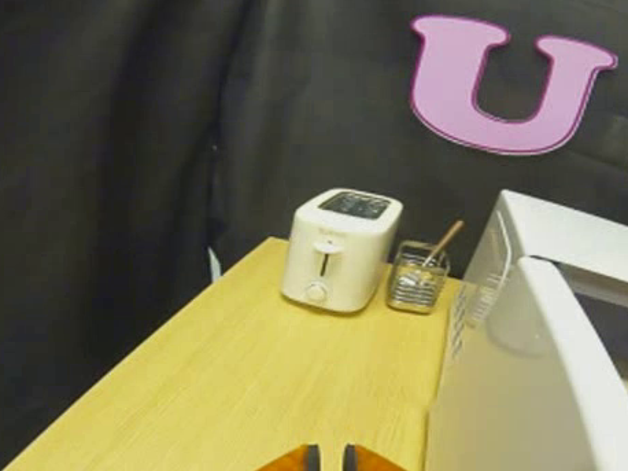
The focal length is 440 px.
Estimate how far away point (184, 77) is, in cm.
57.0
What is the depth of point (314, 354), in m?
0.507
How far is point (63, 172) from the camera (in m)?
0.449
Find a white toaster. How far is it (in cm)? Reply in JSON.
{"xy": [348, 220], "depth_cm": 53.3}
